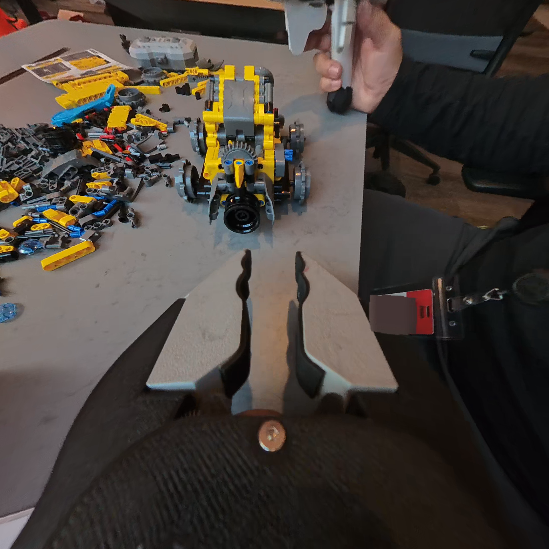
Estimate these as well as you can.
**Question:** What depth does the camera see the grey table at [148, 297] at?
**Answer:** 0.186 metres, roughly.

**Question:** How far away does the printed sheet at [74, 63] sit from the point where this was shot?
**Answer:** The camera is 0.417 metres from the printed sheet at [74, 63].

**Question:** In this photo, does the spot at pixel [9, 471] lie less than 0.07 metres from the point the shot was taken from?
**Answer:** no

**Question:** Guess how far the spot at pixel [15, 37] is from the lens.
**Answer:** Roughly 0.484 metres.

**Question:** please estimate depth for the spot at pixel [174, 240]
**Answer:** Its depth is about 0.217 metres.

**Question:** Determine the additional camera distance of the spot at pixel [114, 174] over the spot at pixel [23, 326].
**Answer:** By about 0.082 metres.

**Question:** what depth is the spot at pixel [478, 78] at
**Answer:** Somewhere near 0.295 metres.

